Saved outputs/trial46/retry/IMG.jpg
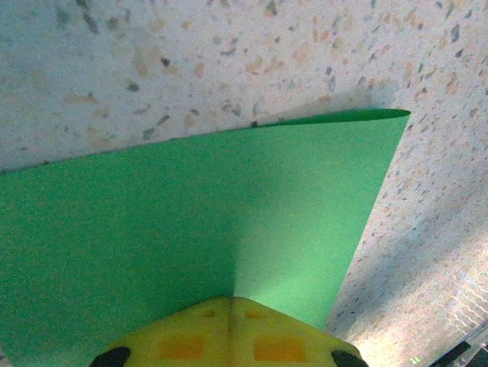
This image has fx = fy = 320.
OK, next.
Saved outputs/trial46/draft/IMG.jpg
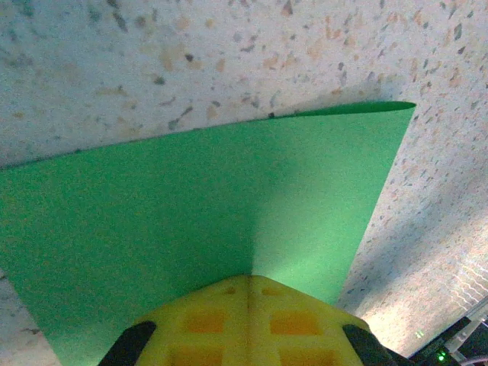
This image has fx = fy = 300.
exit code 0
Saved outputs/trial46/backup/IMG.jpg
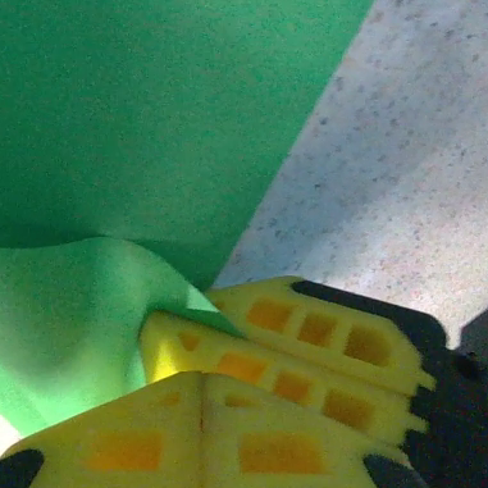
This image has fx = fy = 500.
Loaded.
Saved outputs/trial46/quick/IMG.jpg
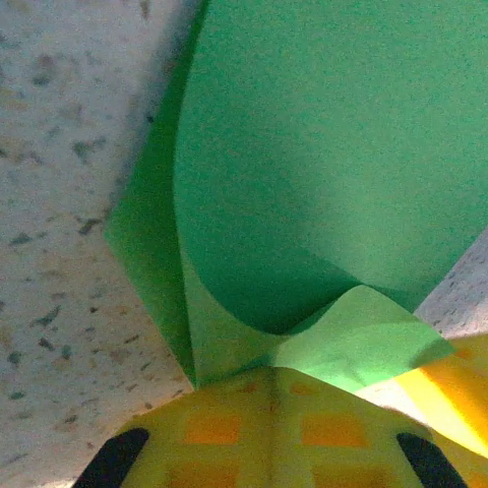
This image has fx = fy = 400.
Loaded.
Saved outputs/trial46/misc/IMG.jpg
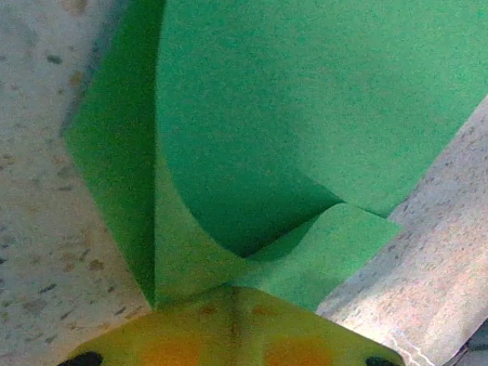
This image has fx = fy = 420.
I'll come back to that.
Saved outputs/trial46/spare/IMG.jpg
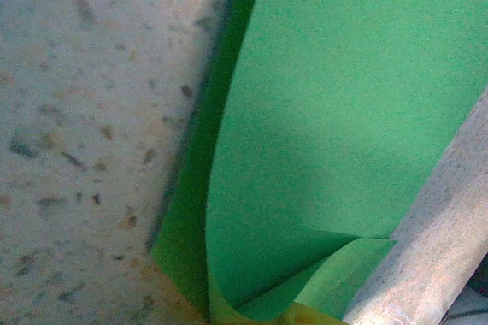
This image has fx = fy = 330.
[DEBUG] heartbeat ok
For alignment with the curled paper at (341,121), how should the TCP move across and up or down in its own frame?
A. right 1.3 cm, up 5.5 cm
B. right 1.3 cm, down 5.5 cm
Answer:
A
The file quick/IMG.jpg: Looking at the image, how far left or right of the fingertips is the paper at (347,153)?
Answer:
Right 1.2 cm
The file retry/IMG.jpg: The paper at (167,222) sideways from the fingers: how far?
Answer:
Left 1.3 cm
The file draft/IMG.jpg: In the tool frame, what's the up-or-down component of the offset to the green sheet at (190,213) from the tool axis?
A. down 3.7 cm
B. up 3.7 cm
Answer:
B
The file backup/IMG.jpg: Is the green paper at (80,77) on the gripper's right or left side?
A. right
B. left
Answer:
B
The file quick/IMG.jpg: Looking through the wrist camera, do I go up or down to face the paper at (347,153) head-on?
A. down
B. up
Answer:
B
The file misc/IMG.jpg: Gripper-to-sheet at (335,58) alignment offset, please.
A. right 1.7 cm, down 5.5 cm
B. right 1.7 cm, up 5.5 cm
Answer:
B
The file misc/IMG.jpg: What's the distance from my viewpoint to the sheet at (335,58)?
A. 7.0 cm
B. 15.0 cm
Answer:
A
